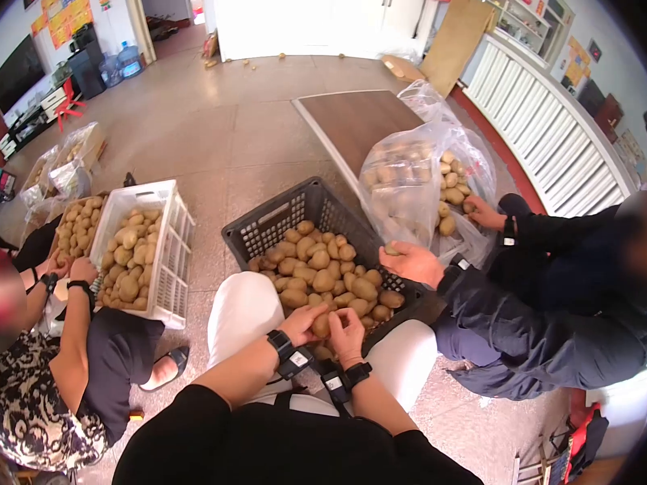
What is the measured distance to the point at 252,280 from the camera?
0.494 metres

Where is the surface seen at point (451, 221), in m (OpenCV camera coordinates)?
(0.412, -0.069, 0.724)

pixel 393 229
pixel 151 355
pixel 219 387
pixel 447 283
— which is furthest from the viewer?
pixel 393 229

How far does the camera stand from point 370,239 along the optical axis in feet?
2.247

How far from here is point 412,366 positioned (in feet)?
1.464

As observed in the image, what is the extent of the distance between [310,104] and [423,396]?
1269mm

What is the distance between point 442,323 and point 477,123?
2.018 meters

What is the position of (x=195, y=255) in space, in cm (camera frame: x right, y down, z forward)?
(-50.8, 4.8, 90.1)

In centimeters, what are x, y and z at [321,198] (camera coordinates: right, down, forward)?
(-0.4, -14.2, 80.2)

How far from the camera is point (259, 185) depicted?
3.593ft

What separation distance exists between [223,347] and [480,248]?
0.766 metres

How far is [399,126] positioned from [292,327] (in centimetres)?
91.1

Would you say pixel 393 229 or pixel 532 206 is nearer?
pixel 393 229

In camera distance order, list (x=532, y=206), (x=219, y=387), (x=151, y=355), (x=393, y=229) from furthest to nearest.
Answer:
(x=532, y=206), (x=393, y=229), (x=151, y=355), (x=219, y=387)

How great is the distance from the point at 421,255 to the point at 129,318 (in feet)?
1.988

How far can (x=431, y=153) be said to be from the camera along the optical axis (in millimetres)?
680

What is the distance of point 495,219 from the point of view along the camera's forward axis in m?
0.651

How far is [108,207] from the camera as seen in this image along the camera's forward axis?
667mm

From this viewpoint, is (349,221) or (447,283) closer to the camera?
(447,283)

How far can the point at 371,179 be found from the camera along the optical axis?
752mm

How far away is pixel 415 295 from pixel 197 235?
0.839 m

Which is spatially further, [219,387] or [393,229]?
[393,229]

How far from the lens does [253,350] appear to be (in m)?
0.387
